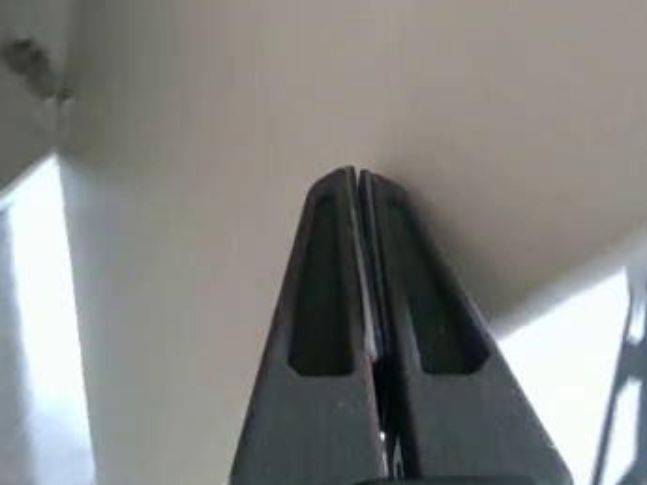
Query: Kindly provide the distance between the surface at (x=51, y=386) and the surface at (x=42, y=291). (Unit: millimeters) Roughly is fine.
Result: 103 mm.
Query: Give me the range from the camera to the surface at (x=42, y=291). (Unit: millimeters) Roughly is fine.
Result: 655 mm.
Query: What's the depth to the surface at (x=68, y=412) in millimeters? Roughly is fine.
Result: 627 mm.
Query: Give me the range from the camera to the surface at (x=51, y=386). (Unit: millimeters) Roughly is fine.
Result: 628 mm.
Query: What's the range from the camera to the surface at (x=8, y=240) in millimeters? Roughly is fine.
Result: 656 mm.
Query: Range to the surface at (x=45, y=221) in millimeters? Roughly is fine.
Result: 681 mm.
Query: Quick one: depth of the surface at (x=77, y=401) in millimeters? Roughly is fine.
Result: 635 mm.
